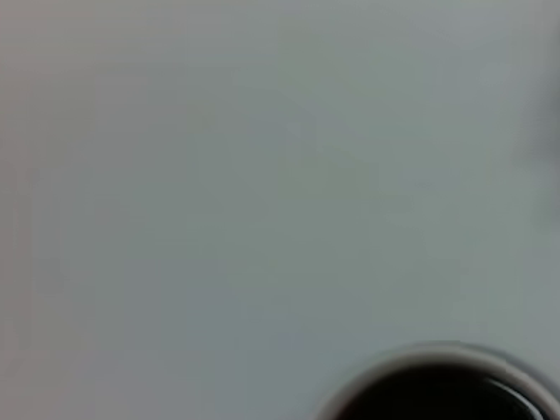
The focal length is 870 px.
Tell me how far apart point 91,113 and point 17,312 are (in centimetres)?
9.2

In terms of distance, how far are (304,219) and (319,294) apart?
1.21 inches

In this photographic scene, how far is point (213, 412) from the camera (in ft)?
1.09

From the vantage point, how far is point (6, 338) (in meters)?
0.36

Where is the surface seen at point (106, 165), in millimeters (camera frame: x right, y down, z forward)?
(-75, -19, 374)

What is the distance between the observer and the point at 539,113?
332mm

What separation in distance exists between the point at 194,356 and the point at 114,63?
0.14m

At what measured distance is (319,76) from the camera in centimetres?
35.9

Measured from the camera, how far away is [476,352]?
30.5 cm

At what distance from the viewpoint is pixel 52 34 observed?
39.9 cm

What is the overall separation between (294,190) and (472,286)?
8.0 centimetres

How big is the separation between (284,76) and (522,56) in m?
0.09

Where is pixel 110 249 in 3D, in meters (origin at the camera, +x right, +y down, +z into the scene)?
(-0.071, 0.017, 0.363)

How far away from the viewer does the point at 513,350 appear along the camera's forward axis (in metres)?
0.31

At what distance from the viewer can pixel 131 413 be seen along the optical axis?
341 millimetres

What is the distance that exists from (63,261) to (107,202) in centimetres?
3.1

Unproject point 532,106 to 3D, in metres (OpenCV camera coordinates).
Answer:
(0.095, -0.039, 0.334)

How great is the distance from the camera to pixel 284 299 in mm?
337
